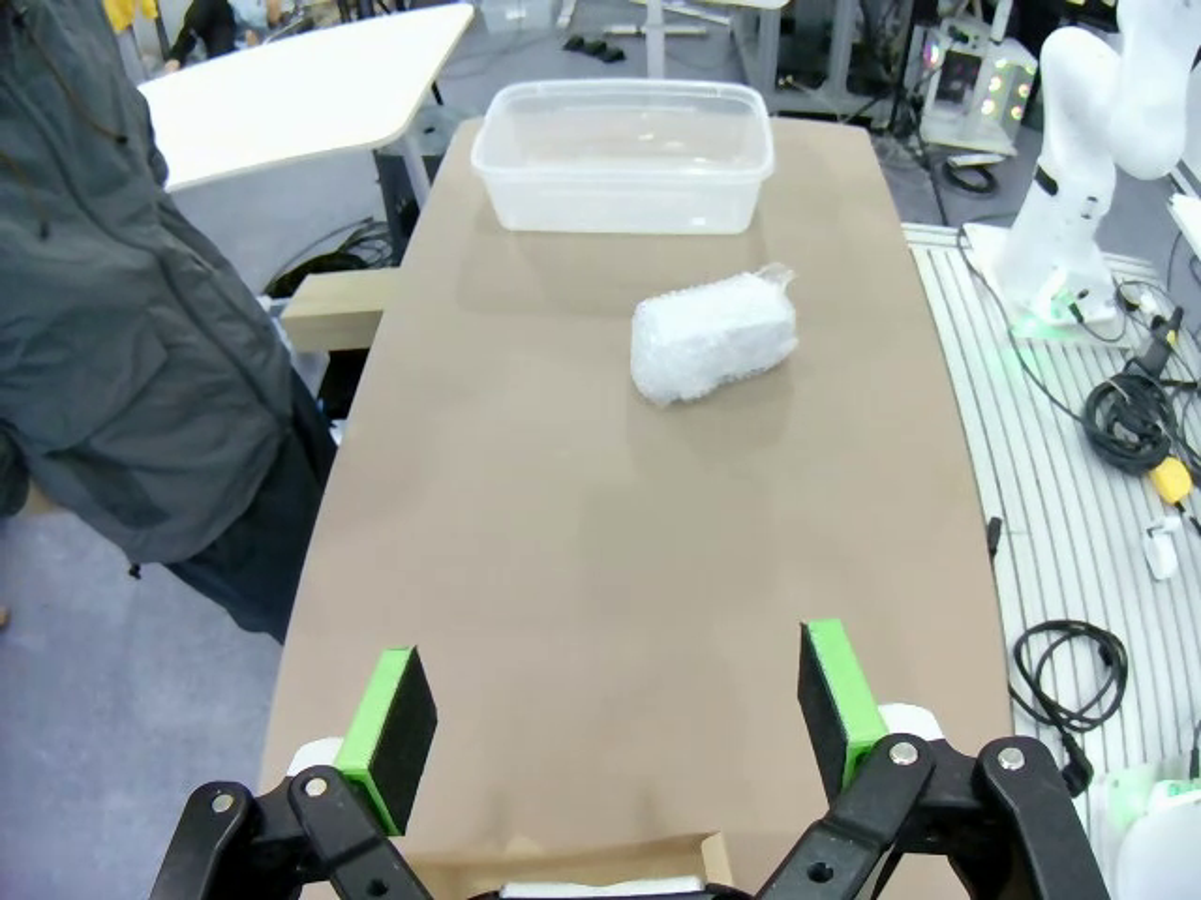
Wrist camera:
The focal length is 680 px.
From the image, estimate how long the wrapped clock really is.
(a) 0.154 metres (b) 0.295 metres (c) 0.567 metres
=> a
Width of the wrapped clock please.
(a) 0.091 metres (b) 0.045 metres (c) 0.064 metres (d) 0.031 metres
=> a
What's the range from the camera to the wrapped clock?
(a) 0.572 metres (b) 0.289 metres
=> a
